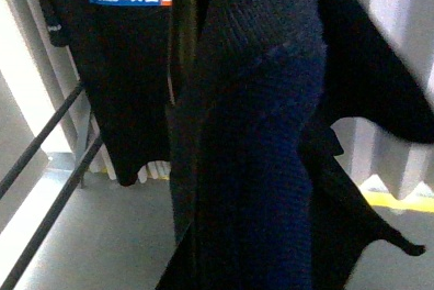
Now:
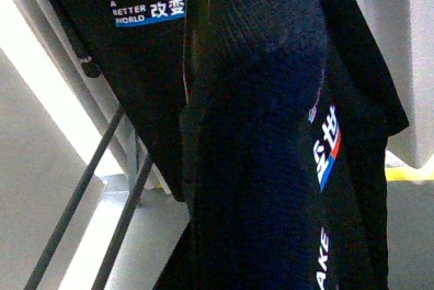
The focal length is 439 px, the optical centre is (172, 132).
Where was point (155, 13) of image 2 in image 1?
out of view
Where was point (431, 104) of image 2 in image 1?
[371, 134]
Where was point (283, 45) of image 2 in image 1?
on the gripper
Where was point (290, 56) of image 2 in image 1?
on the gripper
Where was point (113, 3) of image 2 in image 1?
out of view
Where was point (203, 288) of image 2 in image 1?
on the gripper
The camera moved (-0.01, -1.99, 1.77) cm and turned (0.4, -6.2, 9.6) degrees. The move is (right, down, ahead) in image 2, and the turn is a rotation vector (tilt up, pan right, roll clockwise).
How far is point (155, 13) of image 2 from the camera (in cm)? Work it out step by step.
Match in image 1: out of view, so can't triangulate
Estimated depth ≈ 84.6 cm
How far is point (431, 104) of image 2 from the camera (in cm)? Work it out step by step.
Match in image 1: (371, 134)
Lens distortion: small
Without the rotation = (371, 134) rotated by (-0.4, 6.2, -9.6) degrees = (429, 98)
Disparity in y = 98 - 104 = -6 px, too small to triangulate
Estimated depth ≈ 126.6 cm
